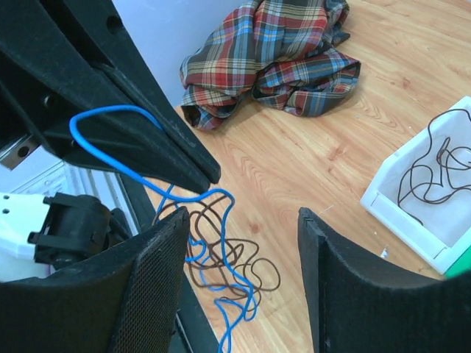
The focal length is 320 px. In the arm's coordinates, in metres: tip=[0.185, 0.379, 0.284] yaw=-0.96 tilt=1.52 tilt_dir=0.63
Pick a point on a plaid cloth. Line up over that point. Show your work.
Plaid cloth: at (269, 58)
Where the gripper would land: (311, 331)
Offset right in the image: about -0.018 m
Offset up in the image: about 0.391 m
Image right, in the arm's axes = (cos(yaw), sin(yaw)) = (cos(-0.96), sin(-0.96)) = (0.574, -0.819)
Image up, in the arm's axes = (-sin(yaw), cos(yaw)) = (0.819, 0.574)
Move = offset right * image right + offset up * image up = -0.018 * (0.574, -0.819) + 0.391 * (0.819, 0.574) = (0.310, 0.239) m
Goal = tip + move = (0.185, 0.379) + (0.310, 0.239) = (0.495, 0.618) m
Distance to move = sqrt(0.310^2 + 0.239^2) = 0.391 m
Lined up already (within 0.02 m)? 0.391 >= 0.02, so no
